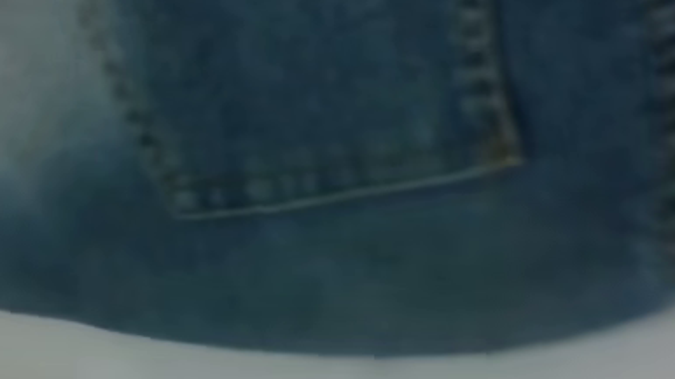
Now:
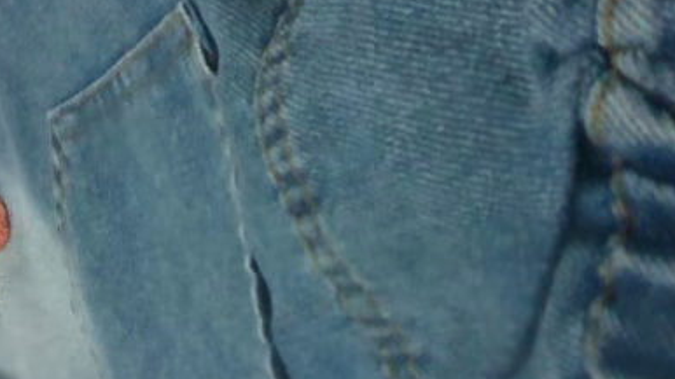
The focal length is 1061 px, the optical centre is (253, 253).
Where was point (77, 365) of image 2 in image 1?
[70, 82]
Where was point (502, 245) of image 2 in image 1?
out of view
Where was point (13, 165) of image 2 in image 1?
out of view
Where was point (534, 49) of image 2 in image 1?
out of view
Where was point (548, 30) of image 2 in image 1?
out of view
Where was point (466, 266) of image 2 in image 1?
out of view
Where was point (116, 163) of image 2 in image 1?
out of view
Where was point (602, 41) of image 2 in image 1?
out of view
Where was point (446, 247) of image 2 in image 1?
out of view
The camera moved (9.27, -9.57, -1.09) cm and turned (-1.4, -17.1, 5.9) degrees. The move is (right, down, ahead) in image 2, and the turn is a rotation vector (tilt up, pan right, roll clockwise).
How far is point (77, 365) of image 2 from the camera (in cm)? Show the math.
Same point in image 1: (70, 82)
Lens distortion: small
Without the rotation = (70, 82) rotated by (1.4, 17.1, -5.9) degrees = (371, 60)
Shift in y = 60 - 365 = -305 px
Pixels from centre = 60 - 253 = -193 px
Depth = (focal length * move down - pixels from centre * move ahead) / shift = (1061 * (-9.57) - (-193) * (-1.09)) / (-305) = (-10153.77 - 210.37) / (-305) = -10364.14 / (-305) = 34.0 cm
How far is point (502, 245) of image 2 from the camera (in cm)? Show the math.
Same point in image 1: out of view, so can't triangulate
Depth by eye ≈ 14.1 cm
